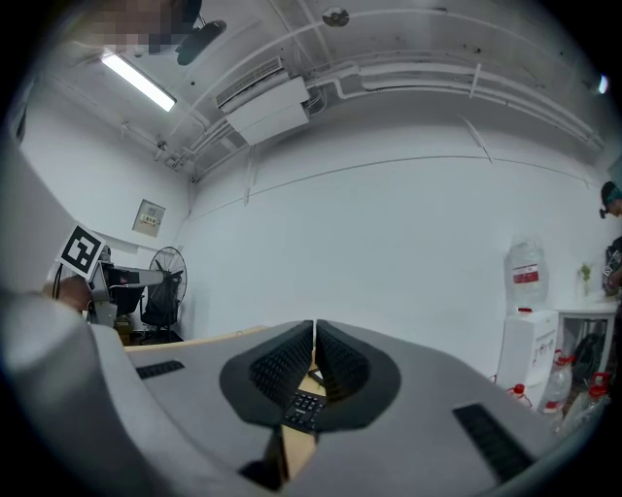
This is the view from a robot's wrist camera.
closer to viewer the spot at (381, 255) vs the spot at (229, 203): The spot at (381, 255)
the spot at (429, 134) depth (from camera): 0.94 meters
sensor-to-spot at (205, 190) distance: 2.21 meters
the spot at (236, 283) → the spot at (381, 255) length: 1.31 meters
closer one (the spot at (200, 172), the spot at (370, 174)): The spot at (370, 174)
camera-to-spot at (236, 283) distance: 1.34 meters
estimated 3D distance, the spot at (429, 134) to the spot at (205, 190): 3.27 meters
